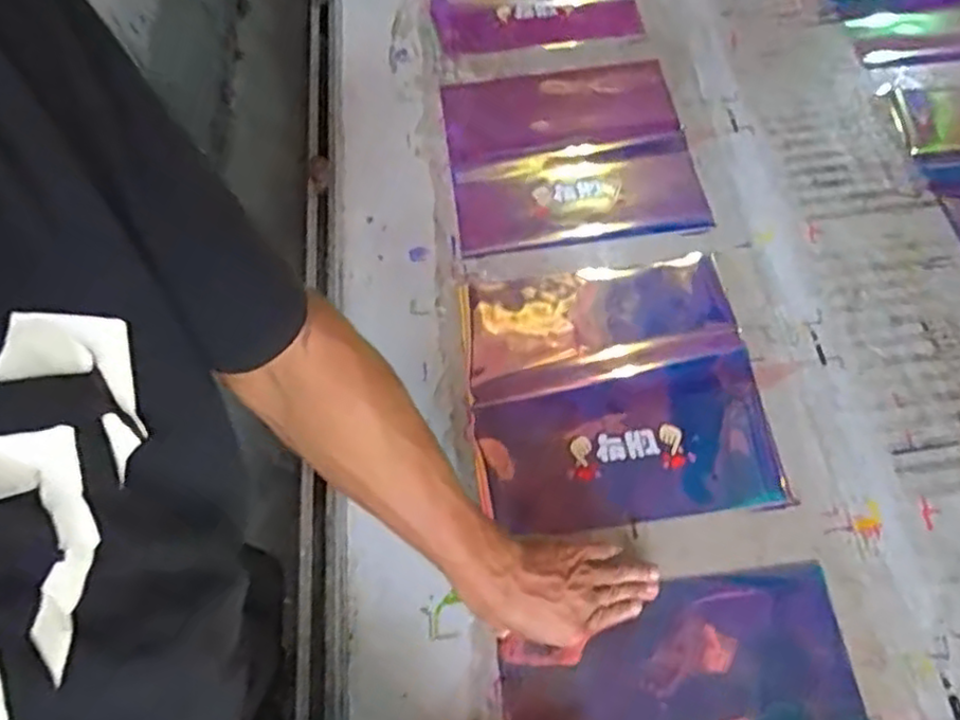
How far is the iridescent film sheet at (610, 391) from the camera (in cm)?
76.0
